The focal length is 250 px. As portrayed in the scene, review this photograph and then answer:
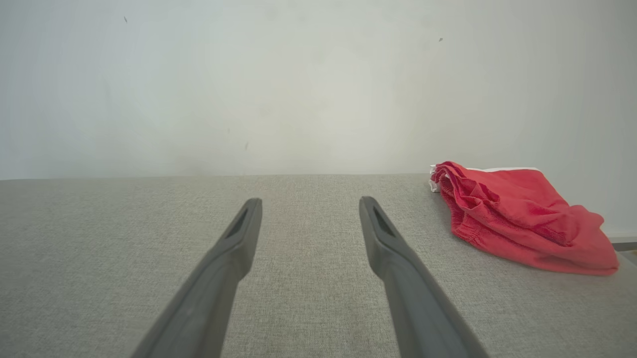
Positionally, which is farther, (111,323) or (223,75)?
(223,75)

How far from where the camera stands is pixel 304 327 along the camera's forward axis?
0.170m

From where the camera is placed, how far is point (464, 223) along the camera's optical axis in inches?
9.18

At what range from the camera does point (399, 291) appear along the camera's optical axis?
0.234 feet

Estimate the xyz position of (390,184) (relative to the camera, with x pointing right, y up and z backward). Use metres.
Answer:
(0.107, 0.019, -0.365)

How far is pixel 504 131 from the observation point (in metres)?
0.502

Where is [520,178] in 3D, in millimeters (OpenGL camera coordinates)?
(257, 24, -305)

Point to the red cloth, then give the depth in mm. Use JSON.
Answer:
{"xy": [517, 219], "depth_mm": 213}

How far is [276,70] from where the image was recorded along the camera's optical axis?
0.459m

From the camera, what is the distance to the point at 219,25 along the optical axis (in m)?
0.426

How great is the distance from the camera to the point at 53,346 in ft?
0.500

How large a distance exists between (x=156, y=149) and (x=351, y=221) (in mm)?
488

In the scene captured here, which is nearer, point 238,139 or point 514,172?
point 514,172

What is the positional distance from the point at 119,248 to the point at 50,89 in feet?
1.677

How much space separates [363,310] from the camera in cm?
18.2

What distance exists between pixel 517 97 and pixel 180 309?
636mm

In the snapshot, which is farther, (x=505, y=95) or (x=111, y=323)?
(x=505, y=95)

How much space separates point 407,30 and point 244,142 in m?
0.377
